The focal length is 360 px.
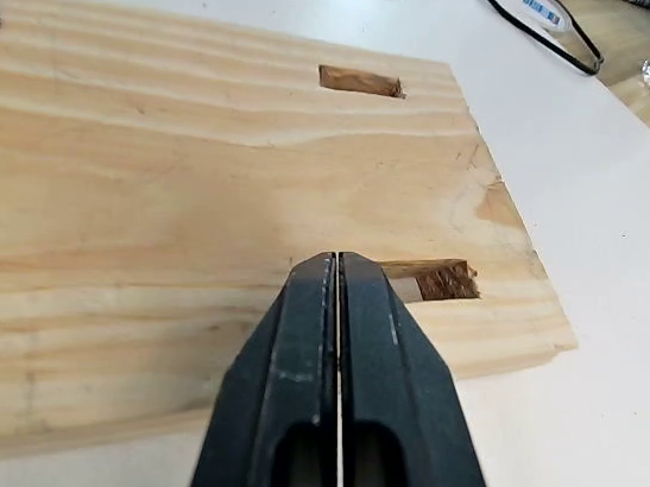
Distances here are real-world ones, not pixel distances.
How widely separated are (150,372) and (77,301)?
0.025 m

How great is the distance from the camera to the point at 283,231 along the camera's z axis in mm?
112

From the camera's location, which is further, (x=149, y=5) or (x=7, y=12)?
(x=149, y=5)

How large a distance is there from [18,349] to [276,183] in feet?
0.256

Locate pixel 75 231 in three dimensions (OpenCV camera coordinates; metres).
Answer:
(-0.065, -0.003, 0.096)

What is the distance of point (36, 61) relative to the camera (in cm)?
11.9

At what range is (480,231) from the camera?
13.7 cm

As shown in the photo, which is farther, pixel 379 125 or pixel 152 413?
pixel 379 125

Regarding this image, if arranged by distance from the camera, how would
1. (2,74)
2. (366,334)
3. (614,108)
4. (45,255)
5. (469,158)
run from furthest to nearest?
(614,108), (469,158), (2,74), (45,255), (366,334)

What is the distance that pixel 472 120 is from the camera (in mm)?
176

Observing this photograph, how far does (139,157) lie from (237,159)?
0.094 ft

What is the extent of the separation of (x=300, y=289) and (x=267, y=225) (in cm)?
3.8

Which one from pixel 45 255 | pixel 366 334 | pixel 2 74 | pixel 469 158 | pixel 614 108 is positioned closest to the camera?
pixel 366 334

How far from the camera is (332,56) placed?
167mm

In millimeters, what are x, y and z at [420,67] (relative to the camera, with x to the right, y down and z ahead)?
(48, -90, 185)

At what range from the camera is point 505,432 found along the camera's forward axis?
119 millimetres

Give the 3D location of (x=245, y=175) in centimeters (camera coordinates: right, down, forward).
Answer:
(-2.6, -2.2, 11.9)

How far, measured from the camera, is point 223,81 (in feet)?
0.446

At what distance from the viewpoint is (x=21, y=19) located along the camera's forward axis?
125mm

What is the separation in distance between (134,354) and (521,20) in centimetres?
36.3

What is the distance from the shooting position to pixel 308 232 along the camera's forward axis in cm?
11.4

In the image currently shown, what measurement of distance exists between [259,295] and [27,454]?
6.4cm

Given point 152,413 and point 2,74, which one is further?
point 2,74
